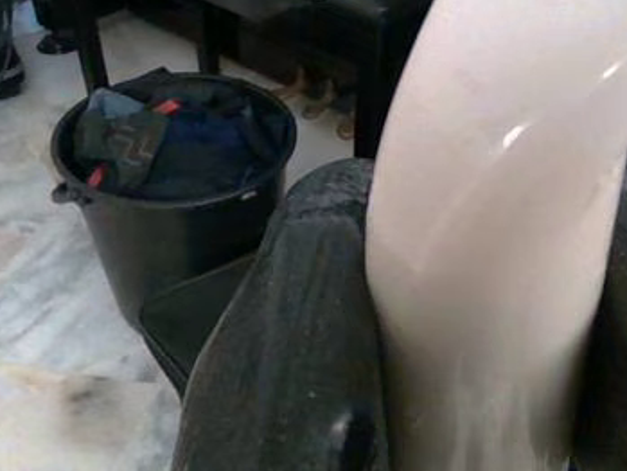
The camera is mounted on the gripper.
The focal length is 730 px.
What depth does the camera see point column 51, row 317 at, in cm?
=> 102.6 cm
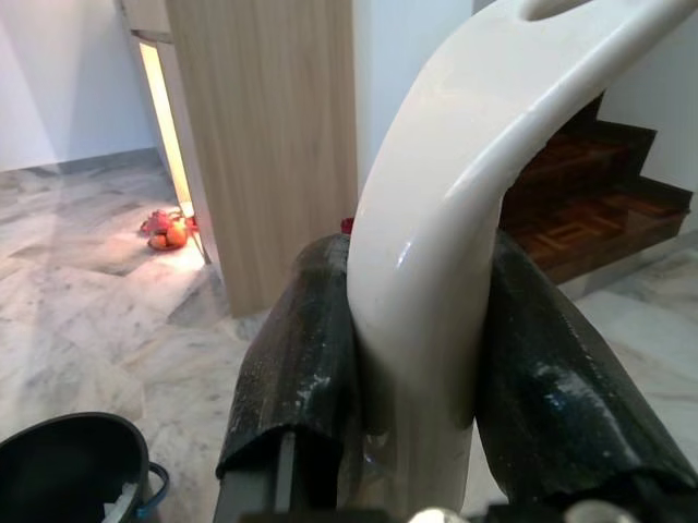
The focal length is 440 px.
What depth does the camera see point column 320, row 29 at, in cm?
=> 108.3 cm
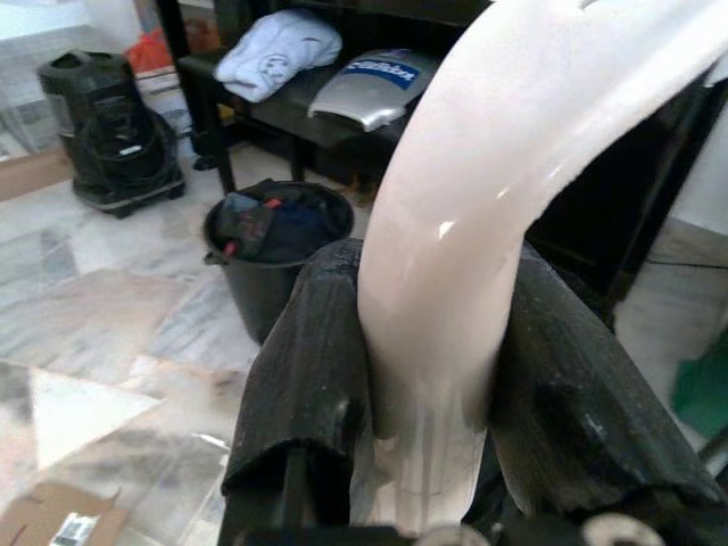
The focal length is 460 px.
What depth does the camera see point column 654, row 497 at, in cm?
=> 6.9 cm
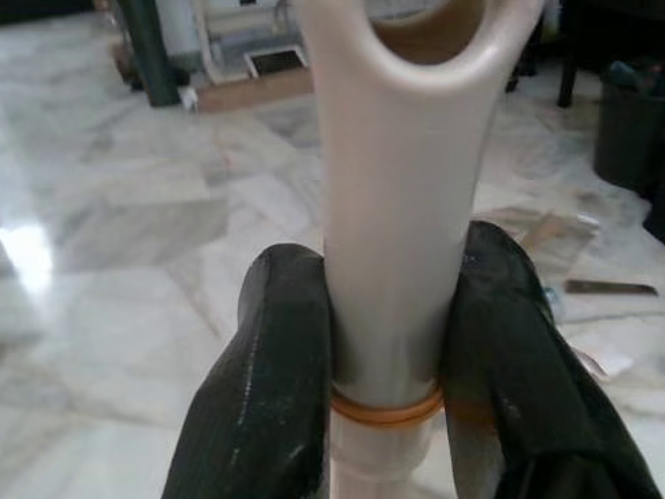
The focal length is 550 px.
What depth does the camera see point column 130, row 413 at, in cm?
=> 100.2 cm
